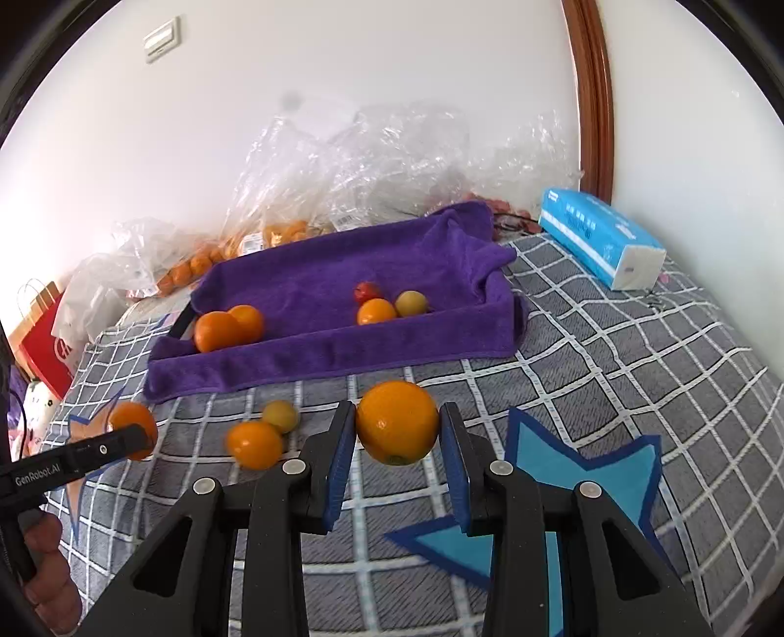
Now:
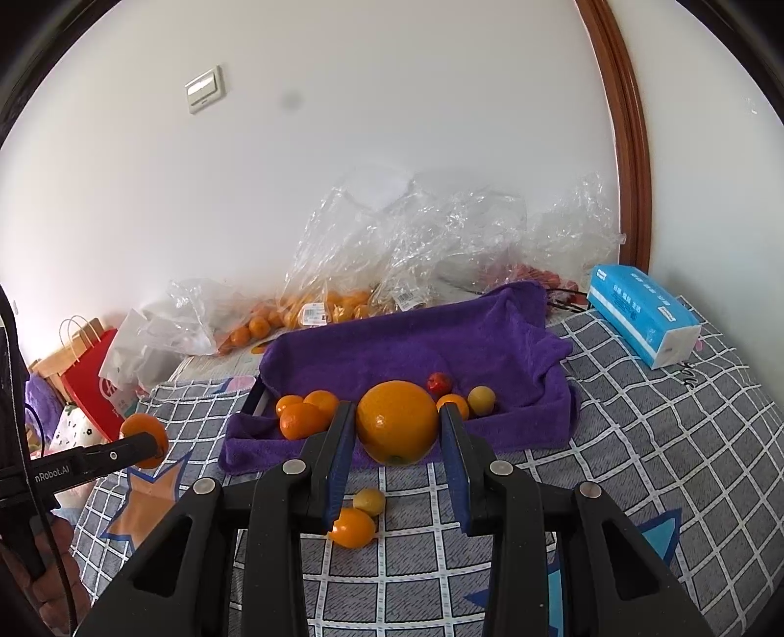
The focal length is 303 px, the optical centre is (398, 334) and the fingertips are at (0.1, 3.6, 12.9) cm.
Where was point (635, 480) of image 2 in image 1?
[599, 398]
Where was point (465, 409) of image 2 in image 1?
[391, 313]
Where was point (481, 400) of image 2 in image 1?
[411, 304]
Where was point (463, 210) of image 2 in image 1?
[399, 123]
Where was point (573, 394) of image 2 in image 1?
[518, 303]
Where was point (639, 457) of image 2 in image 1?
[602, 372]
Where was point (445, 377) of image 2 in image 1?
[374, 286]
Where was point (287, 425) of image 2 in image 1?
[201, 337]
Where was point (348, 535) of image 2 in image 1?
[252, 453]
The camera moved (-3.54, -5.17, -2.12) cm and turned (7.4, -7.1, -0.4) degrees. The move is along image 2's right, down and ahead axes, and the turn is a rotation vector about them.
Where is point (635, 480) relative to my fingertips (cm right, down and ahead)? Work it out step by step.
In image 1: (599, 398)
Lens distortion: too large to triangulate
Depth ~ 16.0 cm
Right of the camera ~ 18.5 cm
Down from the camera ~ 11.4 cm
Offset = (right, down, depth) - fingertips = (18.5, 11.4, 16.0) - (0.1, 3.6, 12.9) = (18.4, 7.8, 3.1) cm
Would closing now pinch that exact spot? no
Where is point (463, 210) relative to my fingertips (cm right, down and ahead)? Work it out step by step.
In image 1: (399, 123)
Lens distortion: too large to triangulate
Depth ~ 30.6 cm
Right of the camera ~ 7.2 cm
Down from the camera ~ -13.5 cm
Offset = (right, down, depth) - fingertips = (7.2, -13.5, 30.6) - (0.1, 3.6, 12.9) = (7.1, -17.1, 17.7) cm
Would closing now pinch that exact spot? no
